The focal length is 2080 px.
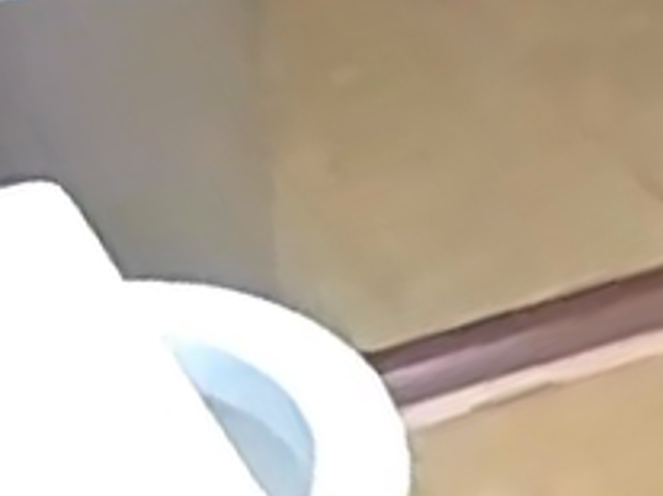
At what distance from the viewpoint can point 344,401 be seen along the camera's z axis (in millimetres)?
1088

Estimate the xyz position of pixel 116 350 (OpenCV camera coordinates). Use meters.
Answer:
(-0.113, 0.054, 1.094)

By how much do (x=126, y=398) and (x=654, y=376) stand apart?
743 mm

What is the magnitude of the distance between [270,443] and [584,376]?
67.2 cm

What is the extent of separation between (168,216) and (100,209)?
75mm

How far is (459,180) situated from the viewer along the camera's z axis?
2.285 m

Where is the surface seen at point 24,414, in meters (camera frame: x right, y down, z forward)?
(-0.162, 0.088, 1.087)

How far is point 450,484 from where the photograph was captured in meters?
1.586

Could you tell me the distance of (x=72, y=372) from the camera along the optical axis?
3.567 feet

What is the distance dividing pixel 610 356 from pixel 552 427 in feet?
0.391

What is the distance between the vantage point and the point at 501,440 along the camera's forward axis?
5.404 ft

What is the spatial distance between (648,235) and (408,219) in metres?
0.279

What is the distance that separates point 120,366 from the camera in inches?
42.98

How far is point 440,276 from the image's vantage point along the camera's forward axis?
7.362ft

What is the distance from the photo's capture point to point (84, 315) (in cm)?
108.8

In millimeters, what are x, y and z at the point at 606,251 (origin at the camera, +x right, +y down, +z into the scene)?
(304, 4, 2318)

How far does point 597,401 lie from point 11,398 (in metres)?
0.723

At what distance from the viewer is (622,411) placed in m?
1.687
